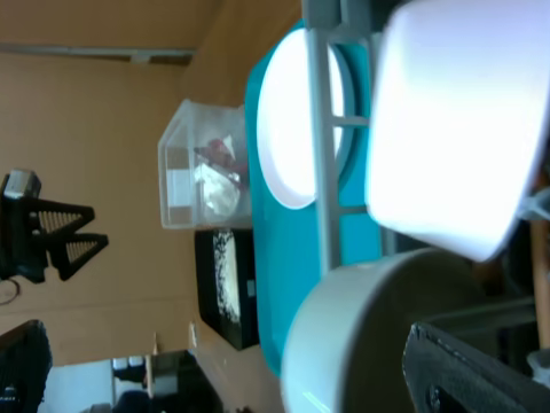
Under 30 inches from my fingertips to the teal tray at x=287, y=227? Answer yes or no.
yes
